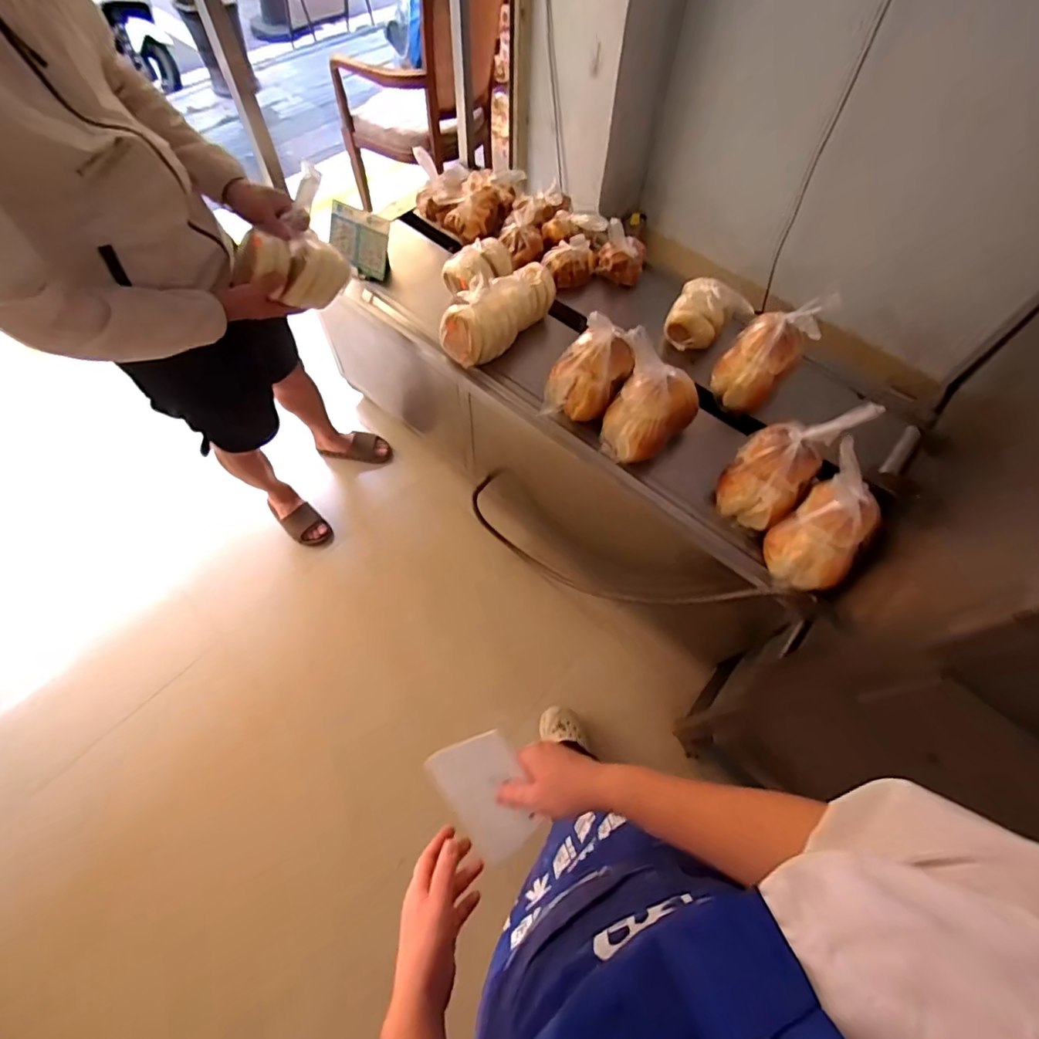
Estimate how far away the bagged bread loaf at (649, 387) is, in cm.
102.7
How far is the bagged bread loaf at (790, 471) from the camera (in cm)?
95.5
